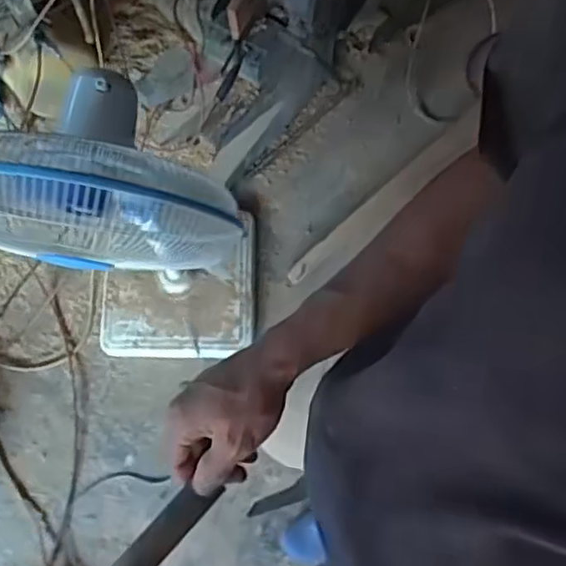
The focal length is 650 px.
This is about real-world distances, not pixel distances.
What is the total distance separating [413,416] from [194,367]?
1219 mm

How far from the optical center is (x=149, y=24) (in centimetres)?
184.3

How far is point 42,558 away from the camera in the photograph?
1.419 m

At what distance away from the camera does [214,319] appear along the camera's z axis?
158.9 cm

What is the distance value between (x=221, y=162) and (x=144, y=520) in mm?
885

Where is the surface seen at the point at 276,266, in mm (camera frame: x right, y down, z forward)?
(-19, -42, 1651)

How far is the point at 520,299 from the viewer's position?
0.951 feet

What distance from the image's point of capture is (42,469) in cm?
147.3

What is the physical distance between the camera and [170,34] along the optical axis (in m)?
1.836

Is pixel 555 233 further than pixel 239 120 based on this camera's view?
No

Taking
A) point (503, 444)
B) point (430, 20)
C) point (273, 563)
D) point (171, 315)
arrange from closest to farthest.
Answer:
point (503, 444)
point (273, 563)
point (171, 315)
point (430, 20)

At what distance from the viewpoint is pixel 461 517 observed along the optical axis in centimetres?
33.5

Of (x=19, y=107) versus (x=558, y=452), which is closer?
(x=558, y=452)

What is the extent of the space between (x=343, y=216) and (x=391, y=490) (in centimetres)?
130.3

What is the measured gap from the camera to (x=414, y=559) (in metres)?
0.393

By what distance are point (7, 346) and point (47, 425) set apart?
0.231 m

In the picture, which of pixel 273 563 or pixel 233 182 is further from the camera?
pixel 233 182

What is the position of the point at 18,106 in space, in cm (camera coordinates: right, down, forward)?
(-69.6, -46.5, 163.4)

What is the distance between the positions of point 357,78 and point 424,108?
201 mm

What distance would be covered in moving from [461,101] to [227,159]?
60.7cm

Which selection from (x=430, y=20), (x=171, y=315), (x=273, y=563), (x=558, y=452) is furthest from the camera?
(x=430, y=20)

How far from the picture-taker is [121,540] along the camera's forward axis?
145.2 cm

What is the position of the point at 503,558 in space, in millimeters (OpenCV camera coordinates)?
(92, 116, 294)
